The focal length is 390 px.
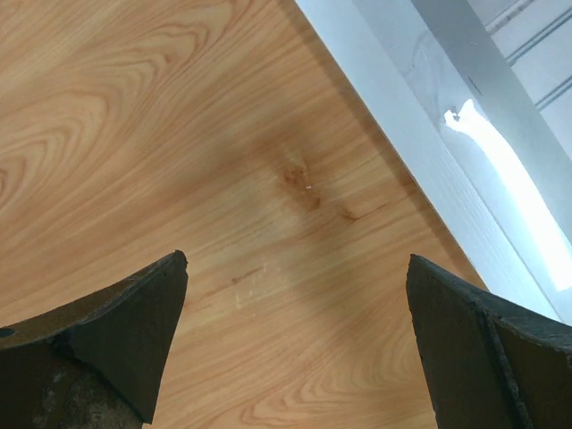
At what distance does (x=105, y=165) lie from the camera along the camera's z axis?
0.229 meters

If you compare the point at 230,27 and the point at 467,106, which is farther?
the point at 230,27

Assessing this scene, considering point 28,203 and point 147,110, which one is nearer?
point 147,110

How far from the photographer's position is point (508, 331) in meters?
0.078

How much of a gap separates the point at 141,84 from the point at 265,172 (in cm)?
8.5

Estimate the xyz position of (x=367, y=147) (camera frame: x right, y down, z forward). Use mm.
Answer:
(42, -35, 199)

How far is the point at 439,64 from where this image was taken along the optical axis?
0.178m

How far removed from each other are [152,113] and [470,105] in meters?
0.167

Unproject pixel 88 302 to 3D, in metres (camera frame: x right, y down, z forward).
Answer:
(-0.048, 0.021, 0.095)

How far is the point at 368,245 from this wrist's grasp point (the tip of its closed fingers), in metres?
0.072

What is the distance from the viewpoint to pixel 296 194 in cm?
21.1

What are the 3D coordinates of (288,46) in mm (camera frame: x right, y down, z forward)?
(1, -86, 198)

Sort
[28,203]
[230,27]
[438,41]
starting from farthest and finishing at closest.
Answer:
1. [28,203]
2. [230,27]
3. [438,41]

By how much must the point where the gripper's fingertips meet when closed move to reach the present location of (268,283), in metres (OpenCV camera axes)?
(-0.013, 0.021, 0.074)

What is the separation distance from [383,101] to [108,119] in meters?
0.154

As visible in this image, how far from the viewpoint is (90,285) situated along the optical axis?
24.6 cm

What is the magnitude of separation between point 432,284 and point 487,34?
126 millimetres

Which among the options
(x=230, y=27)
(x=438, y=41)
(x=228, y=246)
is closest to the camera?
(x=438, y=41)

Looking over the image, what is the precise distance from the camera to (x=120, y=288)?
105mm

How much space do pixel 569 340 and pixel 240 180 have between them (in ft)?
0.559

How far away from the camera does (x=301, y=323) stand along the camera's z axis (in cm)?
22.3

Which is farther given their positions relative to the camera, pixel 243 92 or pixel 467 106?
pixel 243 92

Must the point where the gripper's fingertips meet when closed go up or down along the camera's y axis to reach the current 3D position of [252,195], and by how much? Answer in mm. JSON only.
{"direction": "up", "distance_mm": 29}

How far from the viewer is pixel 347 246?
8.28 inches

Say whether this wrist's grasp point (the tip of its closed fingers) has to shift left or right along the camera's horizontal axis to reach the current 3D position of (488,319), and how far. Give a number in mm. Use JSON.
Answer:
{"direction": "right", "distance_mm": 43}

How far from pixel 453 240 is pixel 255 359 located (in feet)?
0.439

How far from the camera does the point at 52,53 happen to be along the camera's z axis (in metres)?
0.223
